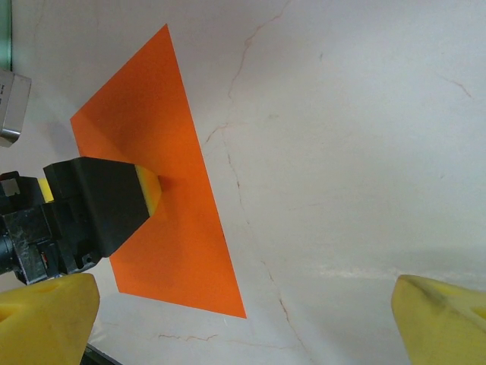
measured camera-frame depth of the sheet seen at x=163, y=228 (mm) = 239
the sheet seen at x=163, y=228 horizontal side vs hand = left
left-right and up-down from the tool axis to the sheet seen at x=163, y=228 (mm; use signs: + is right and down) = -65, 68
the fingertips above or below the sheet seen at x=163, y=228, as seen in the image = below
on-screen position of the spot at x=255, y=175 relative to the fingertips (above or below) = above
